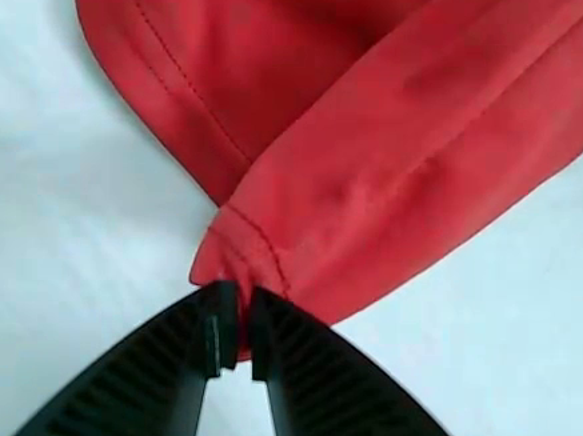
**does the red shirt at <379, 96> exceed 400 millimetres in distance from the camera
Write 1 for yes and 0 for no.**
0

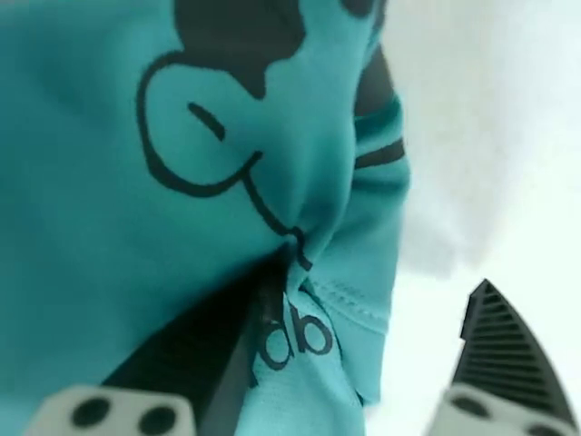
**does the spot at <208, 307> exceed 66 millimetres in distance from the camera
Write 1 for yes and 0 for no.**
1

